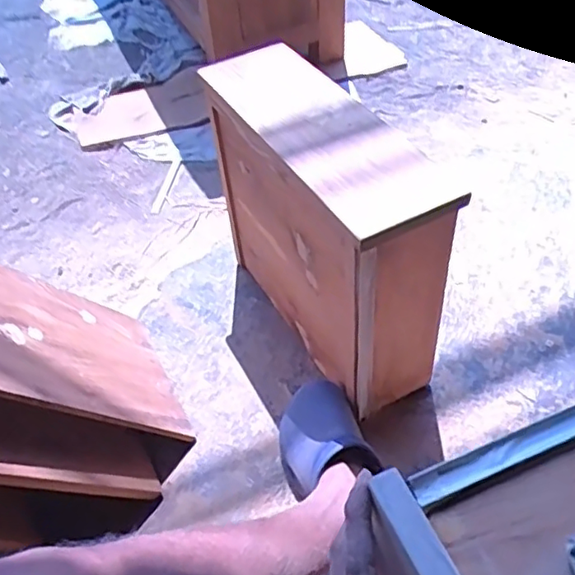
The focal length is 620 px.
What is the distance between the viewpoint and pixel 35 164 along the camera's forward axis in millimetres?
1449

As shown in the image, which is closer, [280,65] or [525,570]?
[525,570]

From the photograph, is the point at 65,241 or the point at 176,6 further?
the point at 176,6

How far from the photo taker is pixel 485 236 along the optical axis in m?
1.091

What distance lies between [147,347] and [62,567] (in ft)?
1.693

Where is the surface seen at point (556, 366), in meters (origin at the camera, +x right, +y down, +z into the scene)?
(0.395, 0.116, 0.905)

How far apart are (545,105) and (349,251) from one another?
1069 mm

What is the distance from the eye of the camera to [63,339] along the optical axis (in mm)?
801

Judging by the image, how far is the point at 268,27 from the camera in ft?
5.146

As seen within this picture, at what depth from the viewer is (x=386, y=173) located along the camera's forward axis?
666mm

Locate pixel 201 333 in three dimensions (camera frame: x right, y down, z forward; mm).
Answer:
(-139, 74, 991)

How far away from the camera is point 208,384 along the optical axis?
36.55 inches

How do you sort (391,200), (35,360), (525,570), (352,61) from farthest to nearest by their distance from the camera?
(352,61), (35,360), (391,200), (525,570)

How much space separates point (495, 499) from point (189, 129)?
4.353ft

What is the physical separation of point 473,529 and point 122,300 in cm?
84.8

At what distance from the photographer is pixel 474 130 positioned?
4.612 feet

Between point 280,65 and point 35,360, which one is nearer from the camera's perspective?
point 35,360

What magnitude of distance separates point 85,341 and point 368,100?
1.040 meters

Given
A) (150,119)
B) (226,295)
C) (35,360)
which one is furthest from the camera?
(150,119)

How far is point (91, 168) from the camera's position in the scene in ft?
4.828

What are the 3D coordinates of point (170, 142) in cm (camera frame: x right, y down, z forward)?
(-28.4, -35.2, 150.0)

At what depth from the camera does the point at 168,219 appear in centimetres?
130.5

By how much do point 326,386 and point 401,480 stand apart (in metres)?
0.481
